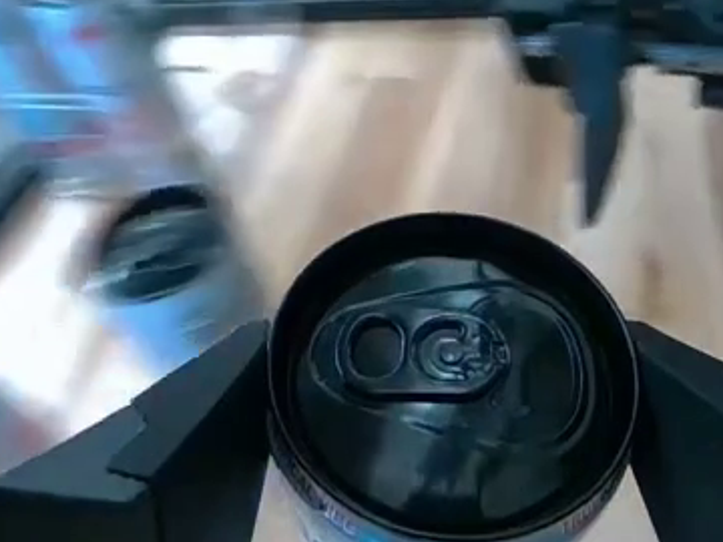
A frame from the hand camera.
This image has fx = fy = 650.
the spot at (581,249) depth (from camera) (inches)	15.3
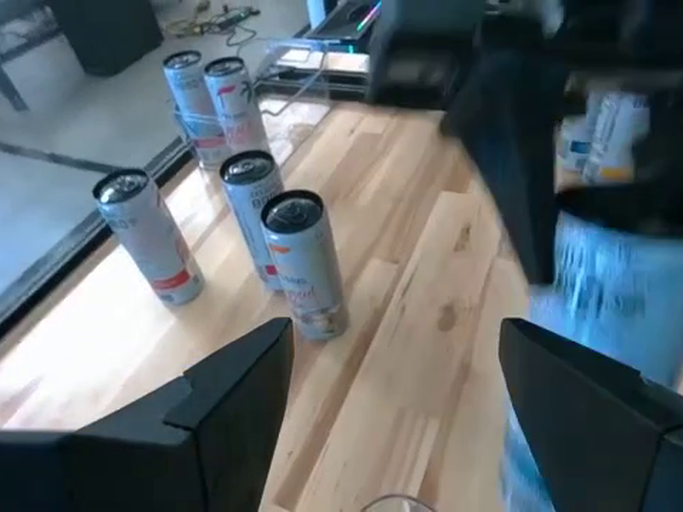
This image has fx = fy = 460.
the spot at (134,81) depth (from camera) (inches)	131.5
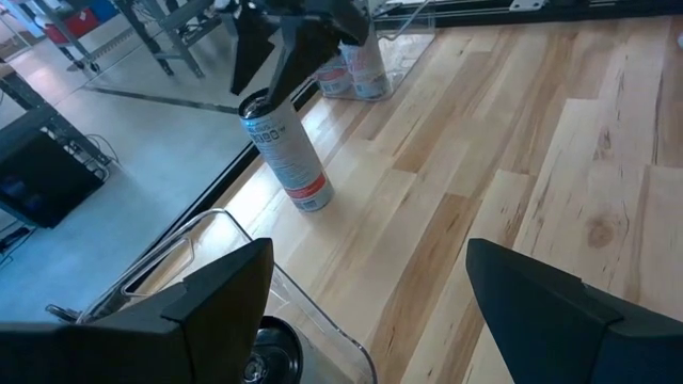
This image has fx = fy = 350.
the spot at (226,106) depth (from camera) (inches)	113.3
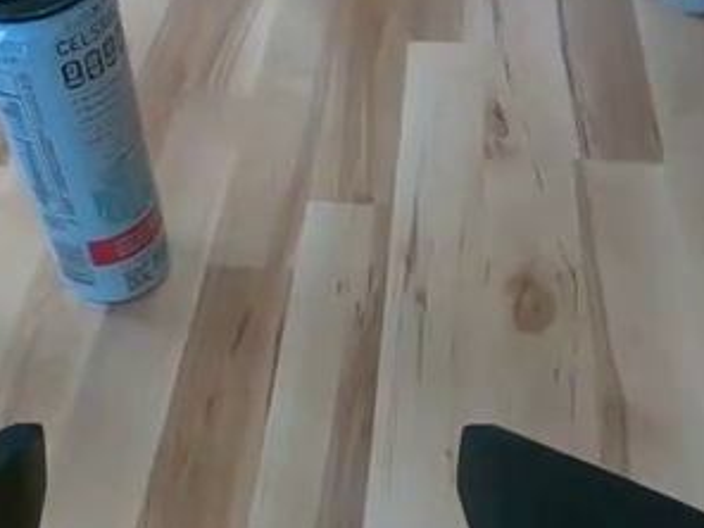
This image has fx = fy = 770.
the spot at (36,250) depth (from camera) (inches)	15.2
